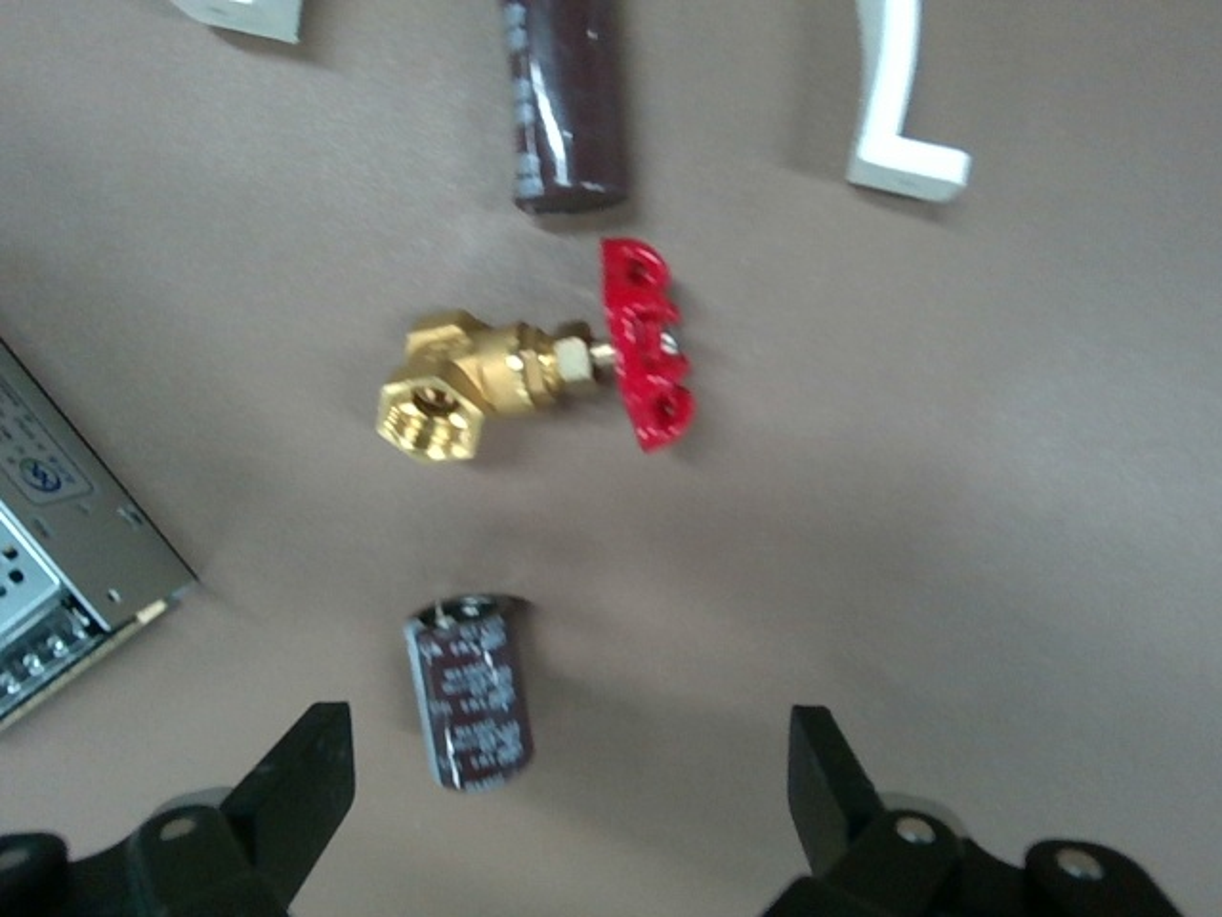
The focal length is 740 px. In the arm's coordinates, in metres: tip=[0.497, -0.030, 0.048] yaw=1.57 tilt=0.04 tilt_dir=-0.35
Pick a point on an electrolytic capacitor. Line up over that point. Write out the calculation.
Electrolytic capacitor: at (470, 690)
Spot straight below the gripper: (585, 649)
Offset right in the image ≈ -0.029 m
Offset up in the image ≈ -0.001 m
Image right, in the arm's axes = (cos(yaw), sin(yaw)) = (cos(1.57), sin(1.57)) = (0.001, 1.000)
Image up, in the arm's axes = (-sin(yaw), cos(yaw)) = (-1.000, 0.001)
Move = offset right × image right + offset up × image up = -0.029 × (0.001, 1.000) + (-0.001) × (-1.000, 0.001) = (0.001, -0.029) m
Target = tip + move = (0.497, -0.030) + (0.001, -0.029) = (0.498, -0.059) m
Distance to move = √(0.001² + (-0.029)²) = 0.029 m
Lined up already (within 0.02 m)? 0.029 ≥ 0.02, so no
